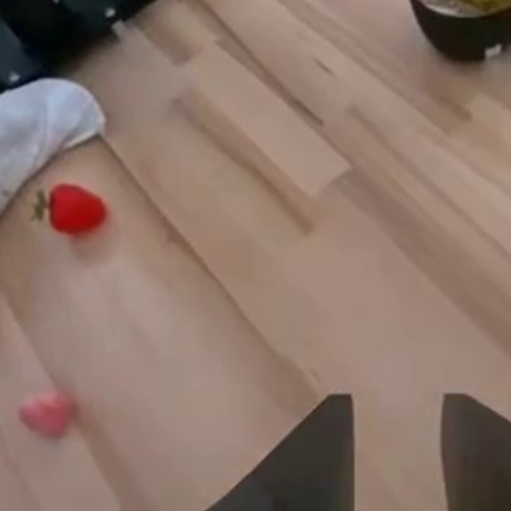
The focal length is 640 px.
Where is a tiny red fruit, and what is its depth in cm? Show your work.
Position in the image: (79, 210)
Edge pixels: (60, 232), (81, 188)
Size in pixels = √((81 - 60)² + (232 - 188)²) = 49 px
Actual size ≈ 3.9 cm
Depth = focal length × actual size / size in pixels = 640 × 3.9 / 49 = 50.9 cm
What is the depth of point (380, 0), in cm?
56.7
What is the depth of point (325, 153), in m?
0.50
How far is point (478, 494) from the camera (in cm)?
8.6
